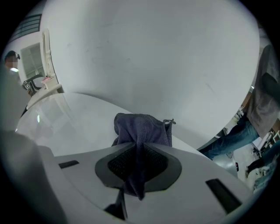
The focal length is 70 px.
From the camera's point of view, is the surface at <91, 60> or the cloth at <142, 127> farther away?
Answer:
the surface at <91, 60>
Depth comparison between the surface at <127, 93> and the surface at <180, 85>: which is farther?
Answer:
the surface at <127, 93>
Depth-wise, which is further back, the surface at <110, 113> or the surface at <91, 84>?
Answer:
the surface at <91, 84>
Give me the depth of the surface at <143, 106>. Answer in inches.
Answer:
about 8.1 in
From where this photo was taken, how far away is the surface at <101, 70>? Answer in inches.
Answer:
about 7.3 in
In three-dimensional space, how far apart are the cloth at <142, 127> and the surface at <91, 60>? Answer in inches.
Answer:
about 11.3 in
